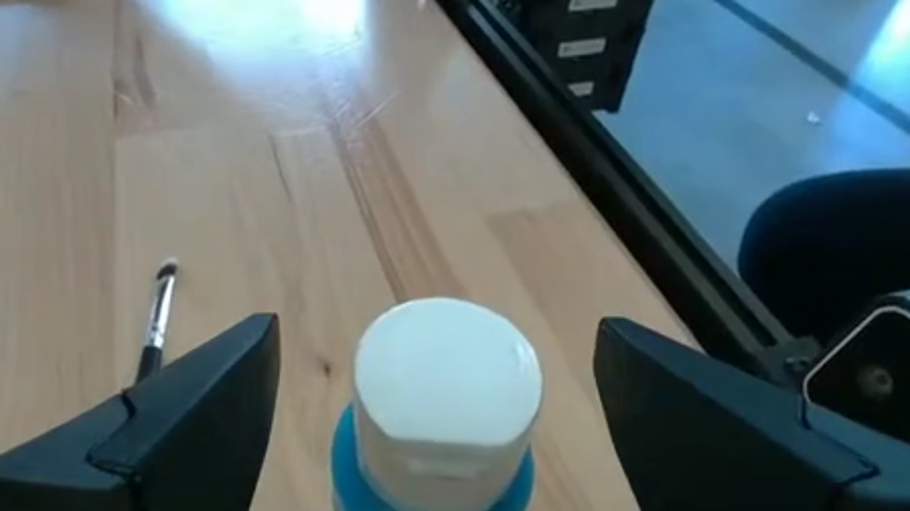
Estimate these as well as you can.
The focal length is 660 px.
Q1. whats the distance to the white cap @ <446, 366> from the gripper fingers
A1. 17 millimetres away.

